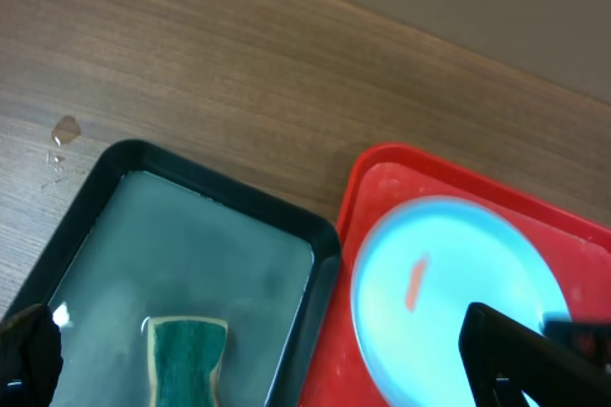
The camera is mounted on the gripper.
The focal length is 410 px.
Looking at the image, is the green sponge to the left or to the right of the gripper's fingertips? Left.
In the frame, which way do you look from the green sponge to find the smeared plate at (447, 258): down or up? Up.
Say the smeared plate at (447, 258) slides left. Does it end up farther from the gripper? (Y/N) N.
